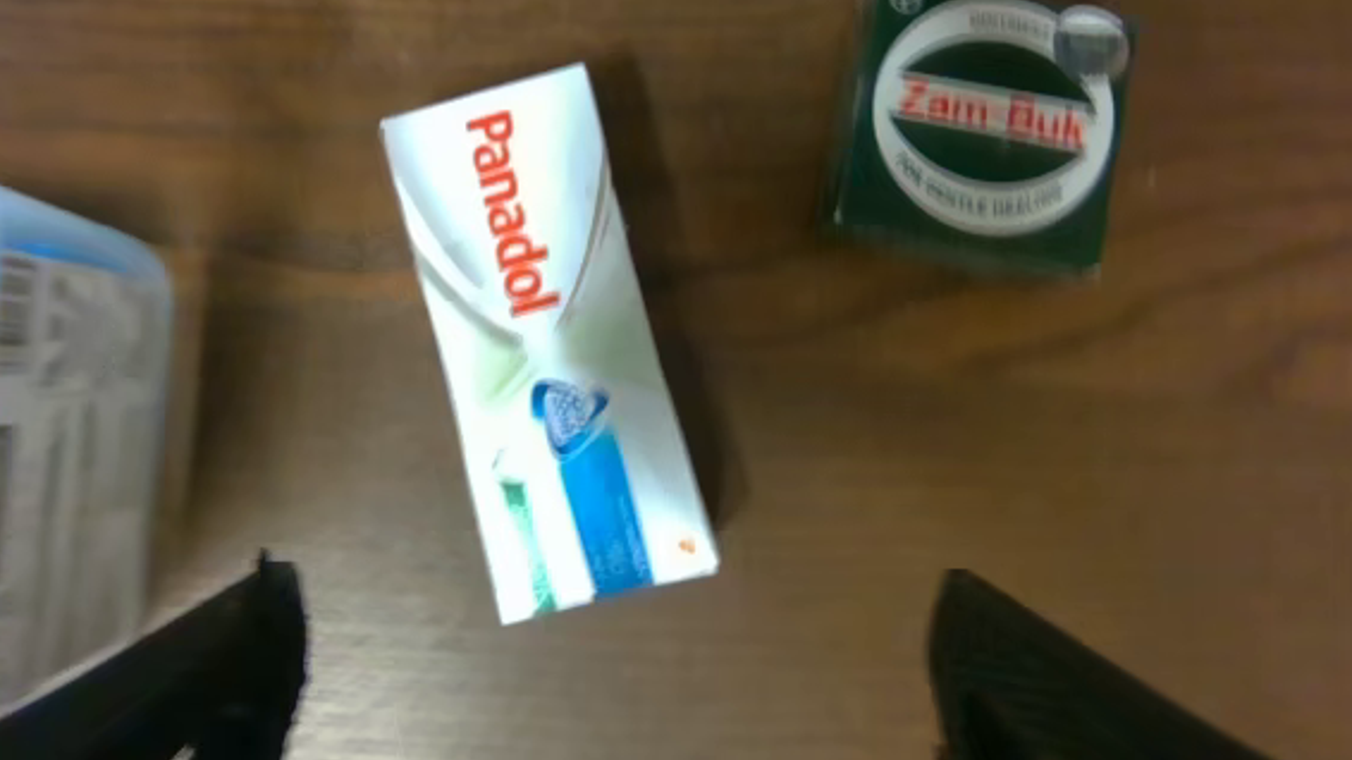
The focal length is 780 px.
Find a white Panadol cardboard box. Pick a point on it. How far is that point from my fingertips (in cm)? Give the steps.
Where the fingertips would meet: pixel (614, 630), depth: about 9.5 cm
White Panadol cardboard box: pixel (584, 488), depth: about 17.2 cm
Ahead = object depth - fingertip depth = 17.2 - 9.5 = 7.7 cm
Right of the fingertips: about -0.7 cm
Down from the fingertips: about -0.3 cm
Distance = sqrt(ahead^2 + right^2 + down^2) = sqrt(7.7^2 + (-0.7)^2 + (-0.3)^2) = 7.7 cm
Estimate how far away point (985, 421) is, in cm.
19.9
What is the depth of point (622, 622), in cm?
19.8
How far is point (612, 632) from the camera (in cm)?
19.8
